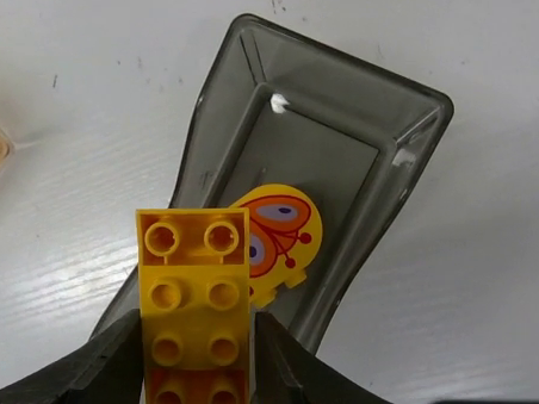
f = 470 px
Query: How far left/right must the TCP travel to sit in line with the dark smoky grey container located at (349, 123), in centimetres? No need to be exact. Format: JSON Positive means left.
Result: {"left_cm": -7}
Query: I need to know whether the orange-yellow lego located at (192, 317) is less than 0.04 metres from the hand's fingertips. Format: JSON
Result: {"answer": true}
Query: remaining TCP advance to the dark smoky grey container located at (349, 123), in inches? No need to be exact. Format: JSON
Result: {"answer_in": 4}
